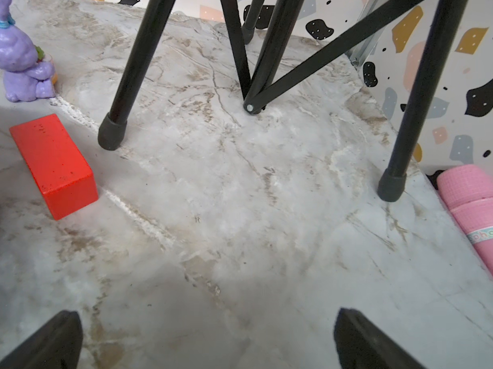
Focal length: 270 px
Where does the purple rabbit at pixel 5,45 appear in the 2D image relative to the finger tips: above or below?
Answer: above
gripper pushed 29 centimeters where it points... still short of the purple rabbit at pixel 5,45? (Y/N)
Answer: N
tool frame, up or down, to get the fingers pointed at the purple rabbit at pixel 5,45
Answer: up
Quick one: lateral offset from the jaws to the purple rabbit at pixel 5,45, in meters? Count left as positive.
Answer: 0.144
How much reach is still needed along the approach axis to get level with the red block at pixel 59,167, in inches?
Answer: 3.1
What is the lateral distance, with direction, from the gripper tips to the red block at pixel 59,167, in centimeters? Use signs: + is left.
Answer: 9.0
